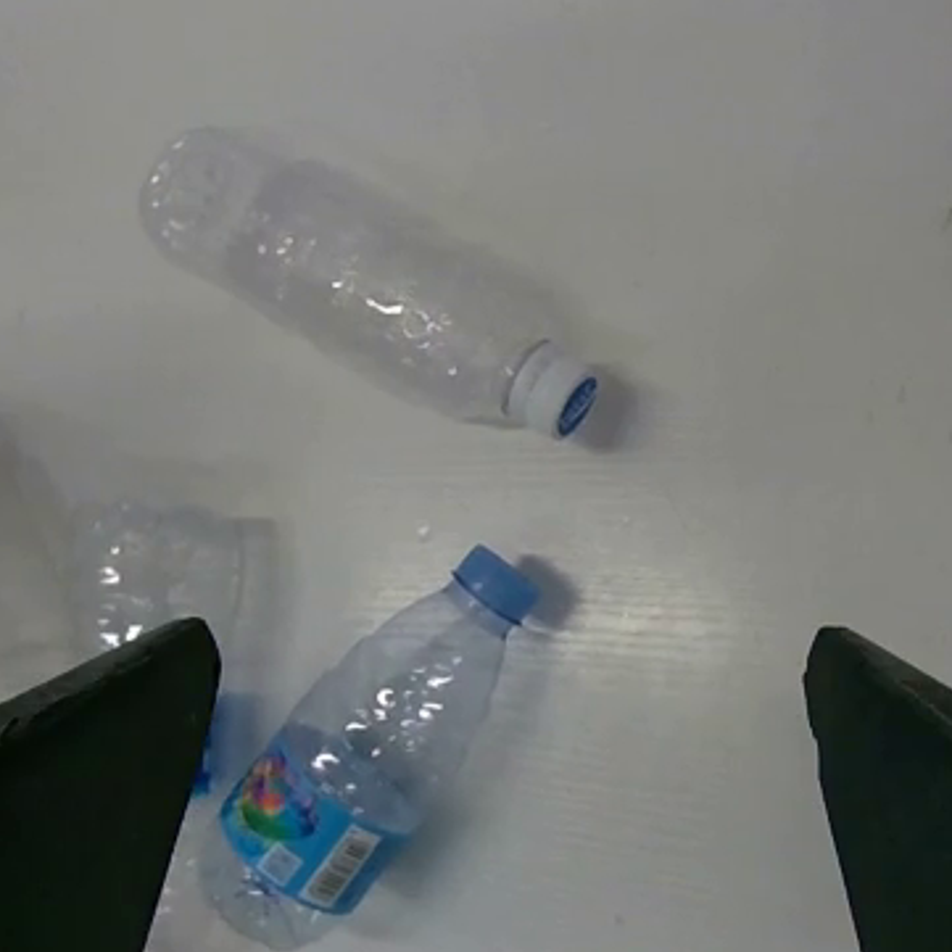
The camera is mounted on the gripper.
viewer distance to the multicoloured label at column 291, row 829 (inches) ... 14.0
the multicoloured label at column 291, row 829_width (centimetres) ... 3.7
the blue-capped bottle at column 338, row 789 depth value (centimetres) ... 35.6
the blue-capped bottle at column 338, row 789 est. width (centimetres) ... 6.0
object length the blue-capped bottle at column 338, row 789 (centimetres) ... 16.1
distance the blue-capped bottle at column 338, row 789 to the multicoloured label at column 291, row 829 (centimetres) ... 2.1
